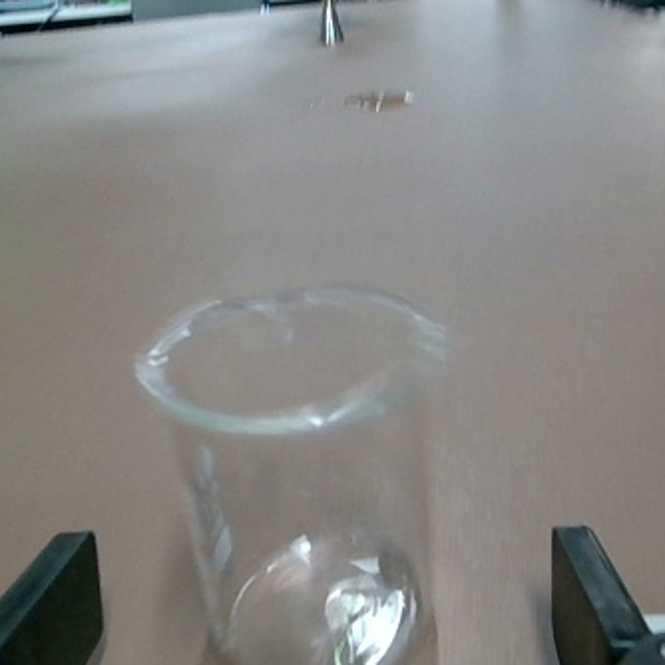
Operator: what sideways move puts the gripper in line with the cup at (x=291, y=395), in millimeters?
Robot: left: 14 mm
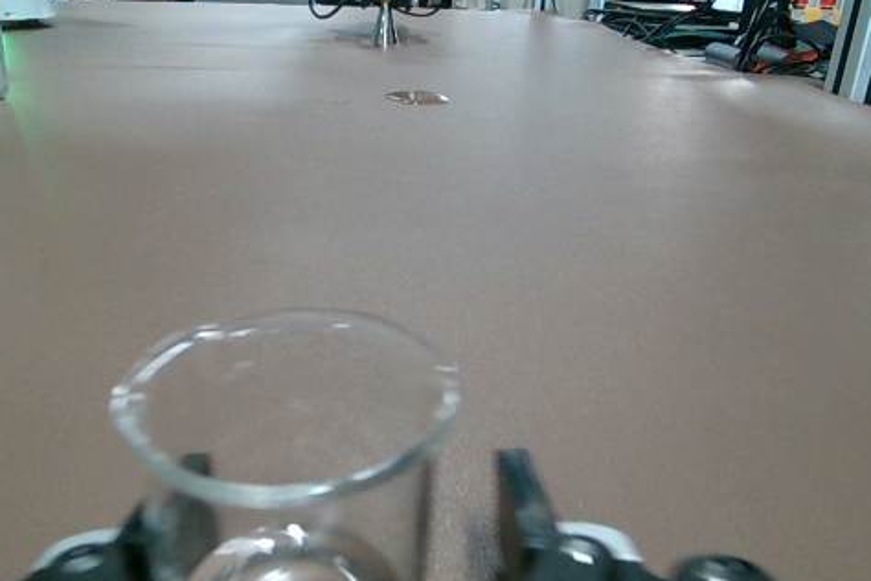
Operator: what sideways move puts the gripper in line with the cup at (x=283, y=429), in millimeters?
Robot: left: 21 mm
